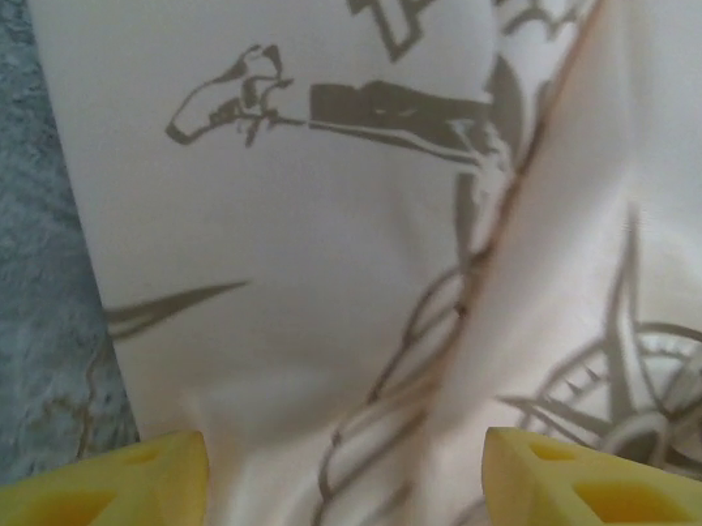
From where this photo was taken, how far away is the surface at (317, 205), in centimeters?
about 9.6 centimeters

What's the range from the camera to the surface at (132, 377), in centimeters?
about 9.1 centimeters

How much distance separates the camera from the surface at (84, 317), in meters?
about 0.085 meters

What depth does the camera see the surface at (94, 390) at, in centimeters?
about 8.8 centimeters

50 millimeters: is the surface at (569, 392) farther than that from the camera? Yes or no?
yes

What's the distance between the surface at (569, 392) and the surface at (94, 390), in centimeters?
about 10.0 centimeters

